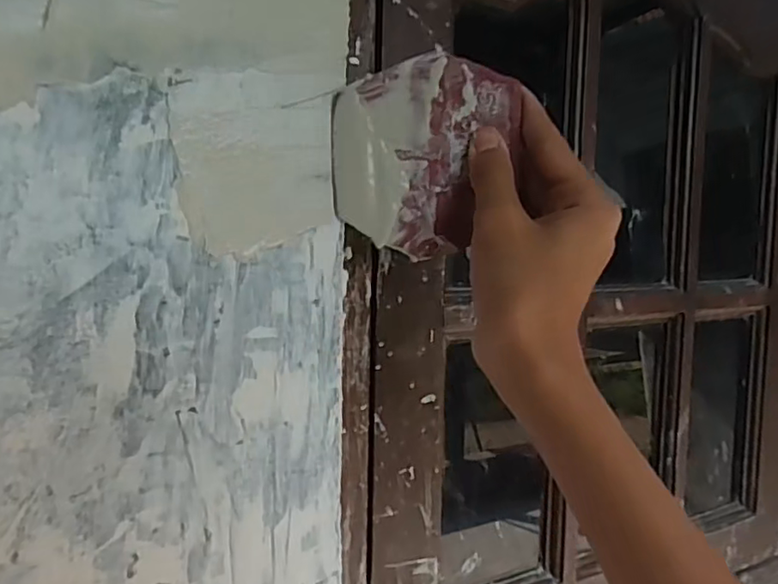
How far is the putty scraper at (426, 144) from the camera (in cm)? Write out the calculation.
Edge pixels: (431, 51), (431, 258)
Physical size ~ 10.6 cm
Size in pixels = 258 - 51 = 207 px
Focal length ~ 610 px
Distance from the camera = focal length * physical size / size in pixels = 610 * 10.6 / 207 = 31.2 cm
